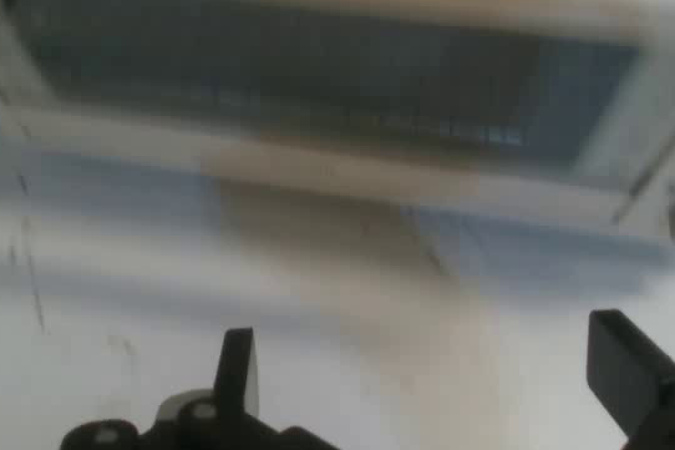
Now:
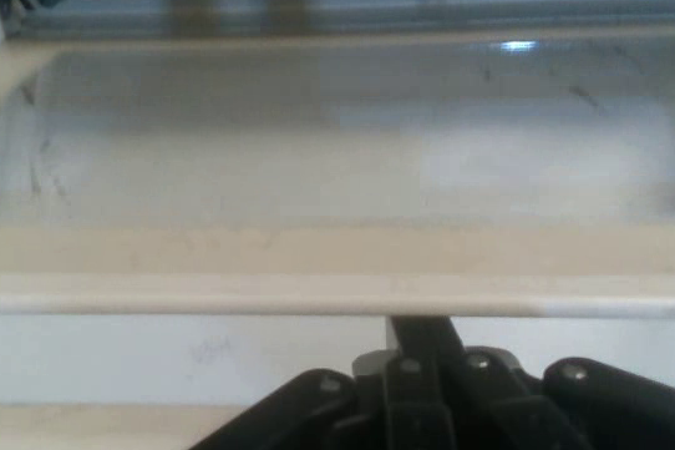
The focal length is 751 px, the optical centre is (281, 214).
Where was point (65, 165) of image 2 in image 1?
[33, 240]
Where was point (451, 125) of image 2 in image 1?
[325, 259]
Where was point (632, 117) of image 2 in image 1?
[460, 277]
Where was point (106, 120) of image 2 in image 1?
[71, 211]
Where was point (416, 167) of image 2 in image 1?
[292, 287]
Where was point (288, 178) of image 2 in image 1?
[195, 279]
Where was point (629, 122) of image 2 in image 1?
[457, 281]
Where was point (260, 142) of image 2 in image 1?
[181, 247]
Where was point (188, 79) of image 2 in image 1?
[139, 190]
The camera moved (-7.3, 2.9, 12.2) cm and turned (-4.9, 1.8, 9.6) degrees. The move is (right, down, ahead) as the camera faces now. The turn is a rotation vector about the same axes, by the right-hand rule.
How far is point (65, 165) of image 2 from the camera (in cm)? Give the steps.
In image 1: (33, 240)
Lens distortion: small
With the camera's turn undone = (33, 240) rotated by (4.9, -1.8, -9.6) degrees = (10, 219)
Disparity in x = 10 - 65 = -55 px
Pixels from centre = 10 - 281 = -271 px
Depth = (focal length · move right - pixels from centre · move ahead) / disparity = (751 · (-7.3) - (-271) · 12.2) / (-55) = (-5482.3 - (-3306.2)) / (-55) = -2176.1 / (-55) = 39.6 cm
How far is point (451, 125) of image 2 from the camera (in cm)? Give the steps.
In image 1: (325, 259)
Lens distortion: small
With the camera's turn undone = (325, 259) rotated by (4.9, -1.8, -9.6) degrees = (303, 189)
Disparity in x = 303 - 451 = -148 px
Pixels from centre = 303 - 281 = 22 px
Depth = (focal length · move right - pixels from centre · move ahead) / disparity = (751 · (-7.3) - 22 · 12.2) / (-148) = (-5482.3 - 268.4) / (-148) = -5750.7 / (-148) = 38.9 cm
